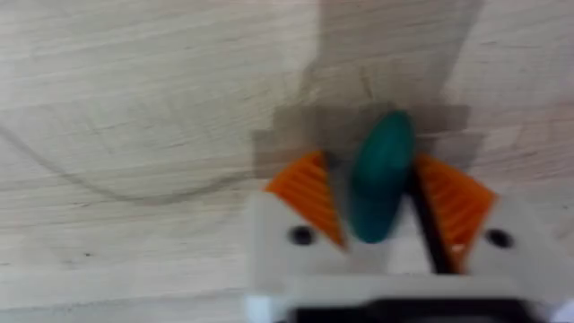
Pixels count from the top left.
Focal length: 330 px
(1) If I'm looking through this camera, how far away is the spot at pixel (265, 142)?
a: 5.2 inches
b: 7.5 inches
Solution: b
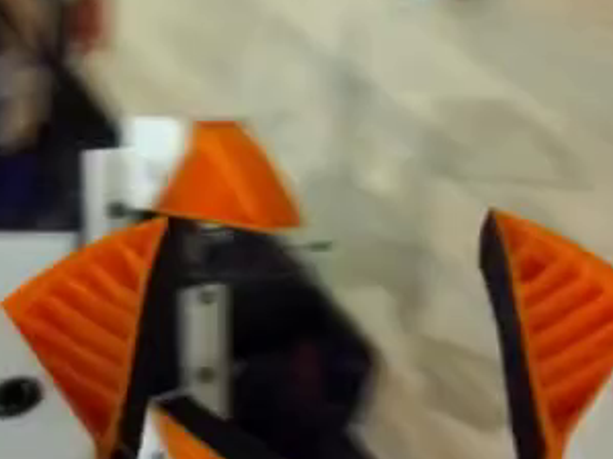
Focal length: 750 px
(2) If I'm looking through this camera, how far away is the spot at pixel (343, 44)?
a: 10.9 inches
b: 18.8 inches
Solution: b
